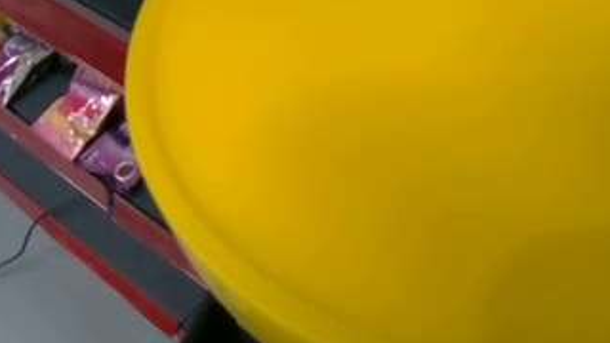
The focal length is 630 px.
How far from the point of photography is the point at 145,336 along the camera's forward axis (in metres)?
1.287

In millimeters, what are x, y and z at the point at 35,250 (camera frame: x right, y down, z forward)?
(-606, 182, 1454)

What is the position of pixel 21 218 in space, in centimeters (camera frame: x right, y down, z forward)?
(-64.7, 11.1, 148.8)

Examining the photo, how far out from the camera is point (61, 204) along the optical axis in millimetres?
1414

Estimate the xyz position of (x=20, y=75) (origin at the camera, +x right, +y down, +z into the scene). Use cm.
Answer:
(-45.1, -15.1, 104.8)

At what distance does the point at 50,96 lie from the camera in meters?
1.044

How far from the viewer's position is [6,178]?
147.8 cm

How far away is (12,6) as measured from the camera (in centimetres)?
53.1

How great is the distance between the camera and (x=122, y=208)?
2.965 feet

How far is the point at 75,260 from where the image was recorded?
4.655 feet

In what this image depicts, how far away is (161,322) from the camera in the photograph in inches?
49.21

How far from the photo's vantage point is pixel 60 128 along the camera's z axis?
984 millimetres
